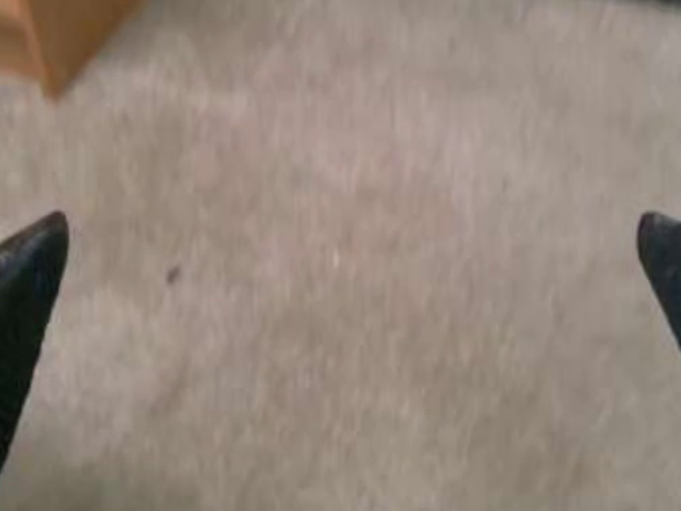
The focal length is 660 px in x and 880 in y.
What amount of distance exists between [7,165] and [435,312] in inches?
14.60

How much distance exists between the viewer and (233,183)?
0.533 meters

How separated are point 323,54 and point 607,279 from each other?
30.6cm

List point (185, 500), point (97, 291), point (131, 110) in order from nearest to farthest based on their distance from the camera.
point (185, 500) → point (97, 291) → point (131, 110)

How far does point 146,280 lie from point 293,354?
12.1 cm

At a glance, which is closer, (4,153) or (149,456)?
(149,456)

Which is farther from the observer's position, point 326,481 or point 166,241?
point 166,241

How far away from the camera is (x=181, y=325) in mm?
449

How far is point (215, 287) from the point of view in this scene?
469 mm

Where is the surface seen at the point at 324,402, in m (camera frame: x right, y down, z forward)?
(-0.011, 0.069, 0.419)

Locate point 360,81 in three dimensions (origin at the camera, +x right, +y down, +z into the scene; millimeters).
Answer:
(17, -123, 615)

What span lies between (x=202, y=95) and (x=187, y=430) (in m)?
0.277

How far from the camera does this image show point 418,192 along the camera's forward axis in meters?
0.531

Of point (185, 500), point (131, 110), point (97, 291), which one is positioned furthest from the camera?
point (131, 110)

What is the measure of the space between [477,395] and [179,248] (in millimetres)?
229

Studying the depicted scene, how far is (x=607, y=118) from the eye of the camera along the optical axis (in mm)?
589

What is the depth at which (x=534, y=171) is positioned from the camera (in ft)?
1.797

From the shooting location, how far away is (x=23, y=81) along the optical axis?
2.016 ft

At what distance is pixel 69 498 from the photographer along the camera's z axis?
0.383m

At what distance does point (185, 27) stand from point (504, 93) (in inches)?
12.64

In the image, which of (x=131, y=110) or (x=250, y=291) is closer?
(x=250, y=291)

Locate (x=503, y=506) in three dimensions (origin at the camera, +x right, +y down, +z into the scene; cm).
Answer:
(9.0, 10.6, 38.3)

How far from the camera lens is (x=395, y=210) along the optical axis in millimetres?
518
